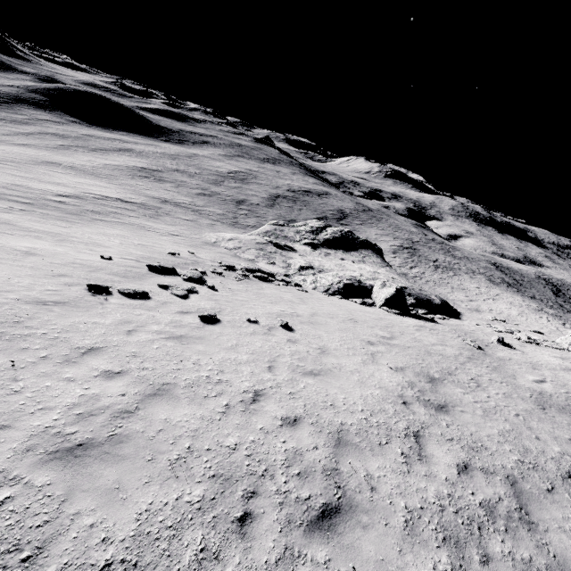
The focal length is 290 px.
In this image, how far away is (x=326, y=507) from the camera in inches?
191

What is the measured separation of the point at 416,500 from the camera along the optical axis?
214 inches

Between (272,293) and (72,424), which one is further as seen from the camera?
(272,293)

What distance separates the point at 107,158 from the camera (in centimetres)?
6425

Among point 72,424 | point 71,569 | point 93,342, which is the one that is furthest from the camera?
point 93,342

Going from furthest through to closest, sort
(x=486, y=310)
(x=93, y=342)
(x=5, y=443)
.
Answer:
(x=486, y=310) > (x=93, y=342) > (x=5, y=443)

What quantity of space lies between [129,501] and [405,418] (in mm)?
6556

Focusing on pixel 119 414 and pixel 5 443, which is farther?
pixel 119 414

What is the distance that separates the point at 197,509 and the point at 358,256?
128ft

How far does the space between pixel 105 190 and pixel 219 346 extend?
3877cm

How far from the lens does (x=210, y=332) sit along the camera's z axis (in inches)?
370

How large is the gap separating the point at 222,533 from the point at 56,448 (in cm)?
288

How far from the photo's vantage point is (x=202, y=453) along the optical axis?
5086 millimetres

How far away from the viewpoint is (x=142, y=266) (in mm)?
15141

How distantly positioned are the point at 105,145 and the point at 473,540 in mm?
97539

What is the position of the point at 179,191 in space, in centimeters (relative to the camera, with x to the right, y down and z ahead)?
(-1990, -1772, 5375)

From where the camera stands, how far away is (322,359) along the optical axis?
31.7 feet

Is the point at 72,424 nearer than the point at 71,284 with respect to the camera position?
Yes

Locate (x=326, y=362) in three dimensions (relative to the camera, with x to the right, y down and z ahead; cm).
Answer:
(139, 258, 956)

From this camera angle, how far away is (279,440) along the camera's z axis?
19.2 ft

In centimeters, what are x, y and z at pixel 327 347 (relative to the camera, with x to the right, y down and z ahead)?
(160, 234, 1077)

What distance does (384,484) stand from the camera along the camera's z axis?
5.58 metres

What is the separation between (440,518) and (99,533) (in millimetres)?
5574
